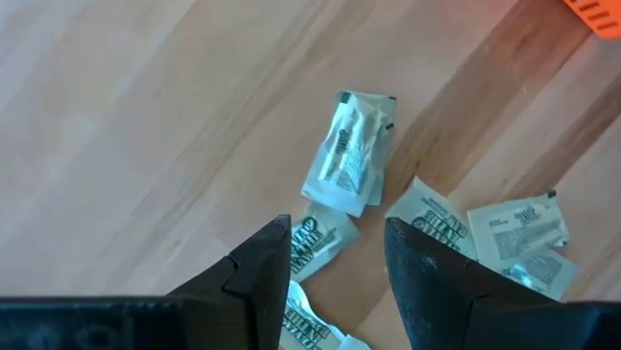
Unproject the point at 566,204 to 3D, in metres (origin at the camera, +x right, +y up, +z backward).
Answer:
(0.151, -0.017, -0.189)

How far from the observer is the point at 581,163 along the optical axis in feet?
0.615

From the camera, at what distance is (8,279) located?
193 millimetres

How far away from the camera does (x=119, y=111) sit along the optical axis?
0.185 metres

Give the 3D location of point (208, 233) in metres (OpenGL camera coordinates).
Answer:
(-0.060, -0.034, -0.191)

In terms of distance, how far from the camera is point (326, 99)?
184mm

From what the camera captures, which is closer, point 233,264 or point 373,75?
point 233,264

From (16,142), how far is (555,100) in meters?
0.310

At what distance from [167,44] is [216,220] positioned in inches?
4.03

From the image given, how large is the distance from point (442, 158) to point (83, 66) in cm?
21.0

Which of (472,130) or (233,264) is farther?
(472,130)

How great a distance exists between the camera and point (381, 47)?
0.598ft

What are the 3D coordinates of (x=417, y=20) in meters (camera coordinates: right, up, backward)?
(0.060, 0.086, -0.181)

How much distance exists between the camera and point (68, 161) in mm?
187

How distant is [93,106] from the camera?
185mm

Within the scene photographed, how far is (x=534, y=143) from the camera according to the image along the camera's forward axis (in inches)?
7.34

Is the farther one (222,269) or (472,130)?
(472,130)

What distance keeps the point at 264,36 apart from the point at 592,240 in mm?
226

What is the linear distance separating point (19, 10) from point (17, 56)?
0.025m

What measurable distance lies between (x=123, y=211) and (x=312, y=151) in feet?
0.377

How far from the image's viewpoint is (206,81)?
0.184 meters
